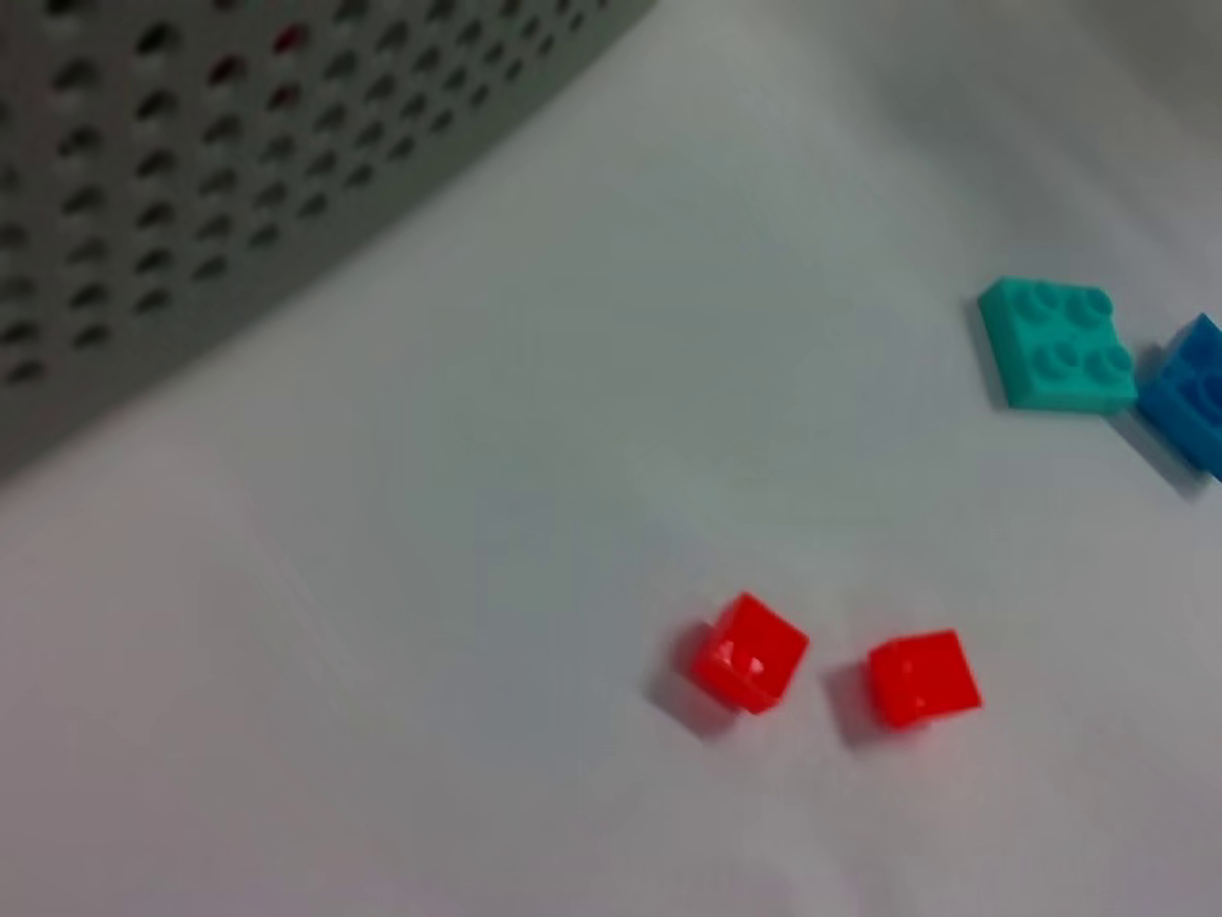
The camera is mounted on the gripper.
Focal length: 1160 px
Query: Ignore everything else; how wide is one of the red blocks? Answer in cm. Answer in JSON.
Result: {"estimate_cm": 1.8}
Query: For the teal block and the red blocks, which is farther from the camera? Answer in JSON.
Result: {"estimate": "teal block"}
